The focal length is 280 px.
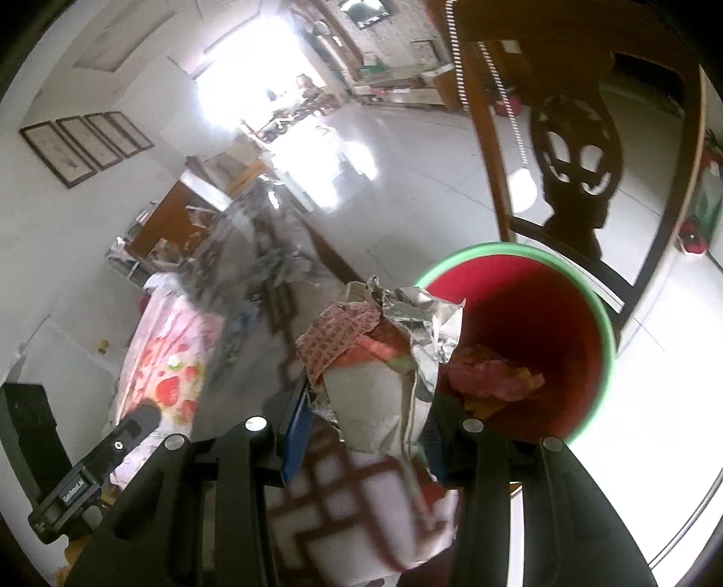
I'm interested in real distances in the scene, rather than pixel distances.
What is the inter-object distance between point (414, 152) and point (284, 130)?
3.316 meters

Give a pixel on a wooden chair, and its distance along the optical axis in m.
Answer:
[570,149], 0.285 m

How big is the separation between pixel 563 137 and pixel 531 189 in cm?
26.5

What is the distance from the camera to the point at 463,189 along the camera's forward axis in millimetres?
1378

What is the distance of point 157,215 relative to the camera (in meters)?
0.712

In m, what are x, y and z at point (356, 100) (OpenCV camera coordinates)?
(-0.086, -3.157, 3.462)

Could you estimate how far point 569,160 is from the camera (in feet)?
0.990

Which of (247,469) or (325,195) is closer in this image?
(247,469)

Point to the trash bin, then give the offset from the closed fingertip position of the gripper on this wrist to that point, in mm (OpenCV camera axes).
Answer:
(520, 334), offset (235, 8, 237)

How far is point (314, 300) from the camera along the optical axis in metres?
0.300

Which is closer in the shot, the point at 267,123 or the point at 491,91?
the point at 491,91

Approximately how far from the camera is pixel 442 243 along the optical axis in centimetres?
126.8

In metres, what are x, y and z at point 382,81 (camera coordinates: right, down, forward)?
(0.233, -2.528, 2.392)

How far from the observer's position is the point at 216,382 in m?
0.322

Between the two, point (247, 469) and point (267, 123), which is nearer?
point (247, 469)

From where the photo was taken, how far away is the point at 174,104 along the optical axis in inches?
86.82

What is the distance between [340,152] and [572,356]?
2.889 meters

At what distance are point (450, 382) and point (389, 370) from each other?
0.332 metres

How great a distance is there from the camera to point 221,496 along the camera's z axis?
44 mm
